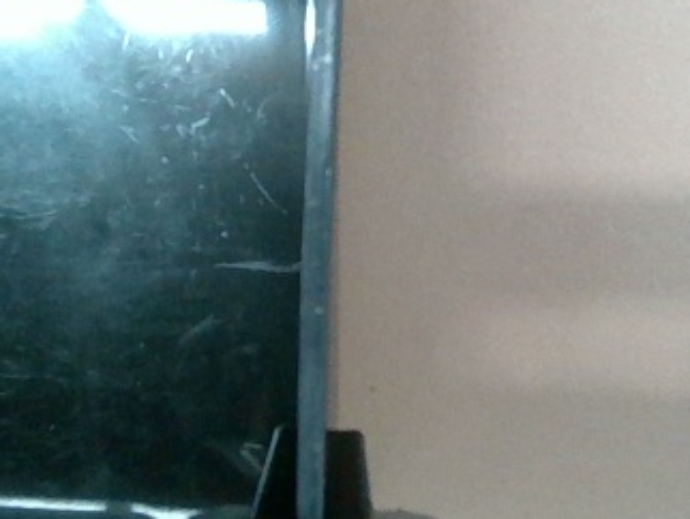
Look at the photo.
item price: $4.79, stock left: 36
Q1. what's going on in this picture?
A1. a scuffed, shiny dark surface with a raised grey edge sits next to a plain beige area, with black gripper tips at the bottom.

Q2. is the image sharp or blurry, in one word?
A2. blurry

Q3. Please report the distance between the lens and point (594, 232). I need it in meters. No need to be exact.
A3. Around 0.22 m.

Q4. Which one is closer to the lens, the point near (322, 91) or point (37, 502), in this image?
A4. The point near (322, 91) is the nearer one.

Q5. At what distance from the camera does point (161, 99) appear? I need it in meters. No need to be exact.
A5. 0.22 m from the camera.

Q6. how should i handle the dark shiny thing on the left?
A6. hold it gently by its edge so the glossy surface doesn't get more scratched.

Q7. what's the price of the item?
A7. it's $4.79

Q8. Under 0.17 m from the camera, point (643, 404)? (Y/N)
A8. N

